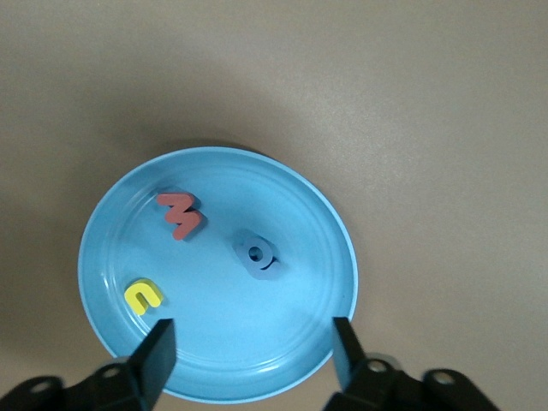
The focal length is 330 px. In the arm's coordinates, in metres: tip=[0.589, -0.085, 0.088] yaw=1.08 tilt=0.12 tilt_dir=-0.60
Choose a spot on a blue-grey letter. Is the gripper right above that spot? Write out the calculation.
Blue-grey letter: at (254, 255)
Spot straight below the gripper: (261, 261)
Gap right in the picture ≈ -0.004 m
Gap up in the picture ≈ 0.003 m
Picture right, in the arm's axes = (cos(yaw), sin(yaw)) = (cos(1.08), sin(1.08)) = (0.471, 0.882)
Picture up, in the arm's axes = (-sin(yaw), cos(yaw)) = (-0.882, 0.471)
Move = gap right × picture right + gap up × picture up = -0.004 × (0.471, 0.882) + 0.003 × (-0.882, 0.471) = (-0.005, -0.002) m
Goal = tip + move = (0.589, -0.085) + (-0.005, -0.002) = (0.584, -0.087) m
Length of the move = √((-0.005)² + (-0.002)²) = 0.005 m
Lined up (within 0.02 m)? 0.005 < 0.02, so yes
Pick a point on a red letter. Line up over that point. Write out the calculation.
Red letter: at (179, 216)
Spot straight below the gripper: (261, 261)
Gap right in the picture ≈ -0.056 m
Gap up in the picture ≈ 0.036 m
Picture right, in the arm's axes = (cos(yaw), sin(yaw)) = (cos(1.08), sin(1.08)) = (0.471, 0.882)
Picture up, in the arm's axes = (-sin(yaw), cos(yaw)) = (-0.882, 0.471)
Move = gap right × picture right + gap up × picture up = -0.056 × (0.471, 0.882) + 0.036 × (-0.882, 0.471) = (-0.058, -0.032) m
Goal = tip + move = (0.589, -0.085) + (-0.058, -0.032) = (0.531, -0.117) m
Length of the move = √((-0.058)² + (-0.032)²) = 0.066 m
Already lined up (within 0.02 m)? 0.066 ≥ 0.02, so no
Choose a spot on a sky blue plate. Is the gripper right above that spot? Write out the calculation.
Sky blue plate: at (300, 214)
Spot straight below the gripper: (261, 261)
Gap right in the picture ≈ 0.029 m
Gap up in the picture ≈ 0.036 m
Picture right, in the arm's axes = (cos(yaw), sin(yaw)) = (cos(1.08), sin(1.08)) = (0.471, 0.882)
Picture up, in the arm's axes = (-sin(yaw), cos(yaw)) = (-0.882, 0.471)
Move = gap right × picture right + gap up × picture up = 0.029 × (0.471, 0.882) + 0.036 × (-0.882, 0.471) = (-0.018, 0.043) m
Goal = tip + move = (0.589, -0.085) + (-0.018, 0.043) = (0.571, -0.042) m
Length of the move = √((-0.018)² + 0.043²) = 0.047 m
Lined up (within 0.02 m)? 0.047 ≥ 0.02, so no
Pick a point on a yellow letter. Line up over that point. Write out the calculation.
Yellow letter: at (143, 296)
Spot straight below the gripper: (261, 261)
Gap right in the picture ≈ -0.091 m
Gap up in the picture ≈ -0.028 m
Picture right, in the arm's axes = (cos(yaw), sin(yaw)) = (cos(1.08), sin(1.08)) = (0.471, 0.882)
Picture up, in the arm's axes = (-sin(yaw), cos(yaw)) = (-0.882, 0.471)
Move = gap right × picture right + gap up × picture up = -0.091 × (0.471, 0.882) + (-0.028) × (-0.882, 0.471) = (-0.018, -0.093) m
Goal = tip + move = (0.589, -0.085) + (-0.018, -0.093) = (0.571, -0.178) m
Length of the move = √((-0.018)² + (-0.093)²) = 0.095 m
Already lined up (within 0.02 m)? 0.095 ≥ 0.02, so no
